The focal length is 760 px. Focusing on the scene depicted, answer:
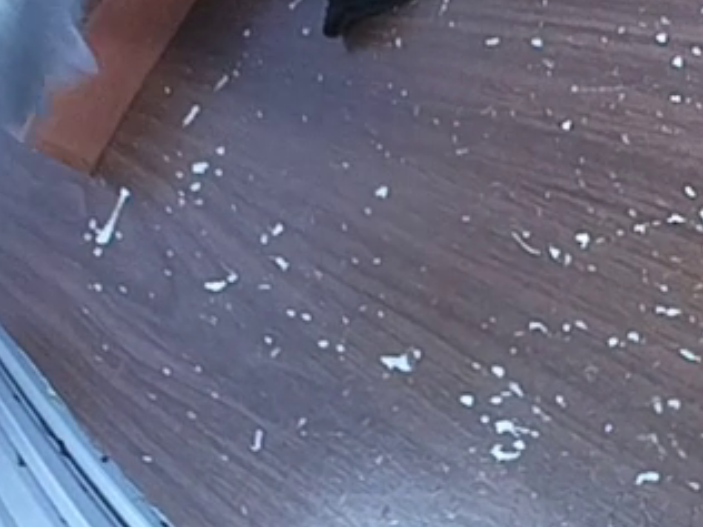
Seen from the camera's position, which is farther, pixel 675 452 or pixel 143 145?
pixel 143 145

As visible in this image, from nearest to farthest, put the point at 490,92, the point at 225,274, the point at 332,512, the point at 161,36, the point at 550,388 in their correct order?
the point at 550,388 → the point at 332,512 → the point at 490,92 → the point at 225,274 → the point at 161,36

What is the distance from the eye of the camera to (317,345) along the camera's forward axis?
27.1 cm

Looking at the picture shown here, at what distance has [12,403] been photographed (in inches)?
15.61

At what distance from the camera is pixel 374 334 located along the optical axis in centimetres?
25.7

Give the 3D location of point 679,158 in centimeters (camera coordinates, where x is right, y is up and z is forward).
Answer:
(9.8, 3.3, 21.2)

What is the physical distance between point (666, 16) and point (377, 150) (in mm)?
118

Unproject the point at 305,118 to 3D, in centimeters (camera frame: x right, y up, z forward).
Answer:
(-2.0, 6.2, 31.9)

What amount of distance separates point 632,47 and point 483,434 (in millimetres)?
138

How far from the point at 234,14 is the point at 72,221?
146 millimetres

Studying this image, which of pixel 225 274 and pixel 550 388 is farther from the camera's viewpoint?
pixel 225 274

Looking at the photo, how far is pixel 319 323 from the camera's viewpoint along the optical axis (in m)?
0.275

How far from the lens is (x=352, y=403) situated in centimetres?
25.3

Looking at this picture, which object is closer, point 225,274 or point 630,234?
point 630,234

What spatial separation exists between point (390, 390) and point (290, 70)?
0.544ft

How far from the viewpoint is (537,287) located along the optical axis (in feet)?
0.742

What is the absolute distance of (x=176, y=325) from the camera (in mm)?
324

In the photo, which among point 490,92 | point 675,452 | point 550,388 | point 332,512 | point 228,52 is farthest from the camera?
point 228,52

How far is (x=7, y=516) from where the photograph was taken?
0.360 meters

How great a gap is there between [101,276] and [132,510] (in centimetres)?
12.3

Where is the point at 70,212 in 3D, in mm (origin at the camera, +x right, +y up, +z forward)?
(-163, 32, 420)

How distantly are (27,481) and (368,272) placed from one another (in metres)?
0.228

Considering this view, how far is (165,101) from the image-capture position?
15.57 inches
